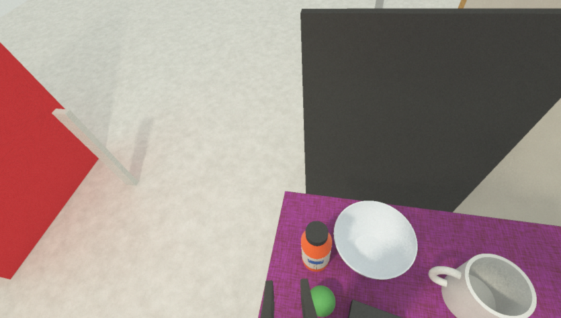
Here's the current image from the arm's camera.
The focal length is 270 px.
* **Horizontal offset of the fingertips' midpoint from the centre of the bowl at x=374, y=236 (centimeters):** 17
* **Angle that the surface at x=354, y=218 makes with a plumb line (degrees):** 37
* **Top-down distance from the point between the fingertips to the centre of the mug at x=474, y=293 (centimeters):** 25
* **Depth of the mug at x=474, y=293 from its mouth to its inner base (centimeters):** 8
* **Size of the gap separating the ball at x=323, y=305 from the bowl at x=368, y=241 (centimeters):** 4
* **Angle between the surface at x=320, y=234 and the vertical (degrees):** 90
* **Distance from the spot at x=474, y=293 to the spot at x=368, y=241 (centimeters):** 15
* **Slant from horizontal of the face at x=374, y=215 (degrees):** 54
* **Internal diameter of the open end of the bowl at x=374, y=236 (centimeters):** 12
